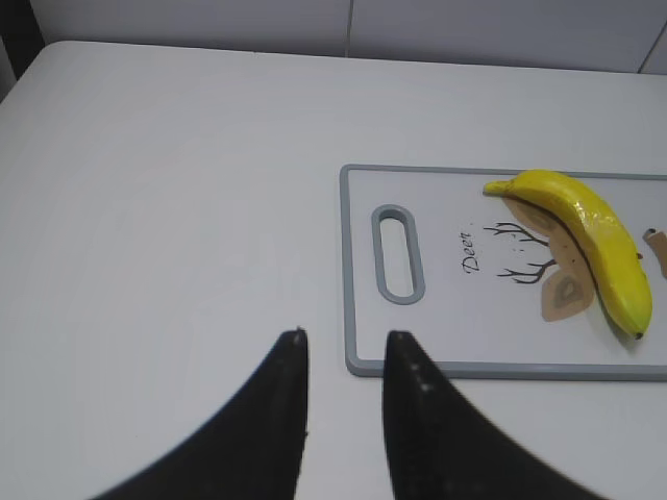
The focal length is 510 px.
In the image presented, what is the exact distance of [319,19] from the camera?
0.675 metres

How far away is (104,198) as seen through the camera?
19.05 inches

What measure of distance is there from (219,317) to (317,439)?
0.400ft

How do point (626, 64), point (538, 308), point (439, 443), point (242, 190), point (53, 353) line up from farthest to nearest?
point (626, 64), point (242, 190), point (538, 308), point (53, 353), point (439, 443)

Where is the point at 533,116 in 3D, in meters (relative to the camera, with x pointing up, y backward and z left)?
(0.141, -0.611, -0.234)

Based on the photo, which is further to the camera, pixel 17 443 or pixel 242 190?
pixel 242 190

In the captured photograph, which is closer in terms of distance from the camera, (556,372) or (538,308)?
(556,372)

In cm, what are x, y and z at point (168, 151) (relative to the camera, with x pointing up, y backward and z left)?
(8.7, -53.5, 17.5)

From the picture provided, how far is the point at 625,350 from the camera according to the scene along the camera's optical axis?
39.9 centimetres

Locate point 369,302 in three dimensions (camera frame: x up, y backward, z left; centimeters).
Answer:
(-5.5, -41.4, -2.7)

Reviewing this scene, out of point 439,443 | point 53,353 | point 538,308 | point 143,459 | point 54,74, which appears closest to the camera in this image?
point 439,443

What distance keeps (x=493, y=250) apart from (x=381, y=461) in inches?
8.37

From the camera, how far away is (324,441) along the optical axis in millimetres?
343

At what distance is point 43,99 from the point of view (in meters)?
0.585

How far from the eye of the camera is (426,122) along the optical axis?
1.943 ft

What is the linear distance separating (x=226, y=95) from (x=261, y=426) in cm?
57.8

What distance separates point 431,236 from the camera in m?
0.466

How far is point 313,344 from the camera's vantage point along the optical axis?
1.281ft

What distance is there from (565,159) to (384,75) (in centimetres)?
24.5

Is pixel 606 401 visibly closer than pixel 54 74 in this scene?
Yes

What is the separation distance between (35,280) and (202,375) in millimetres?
166

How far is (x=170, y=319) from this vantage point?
0.399 meters

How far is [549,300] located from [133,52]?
576mm
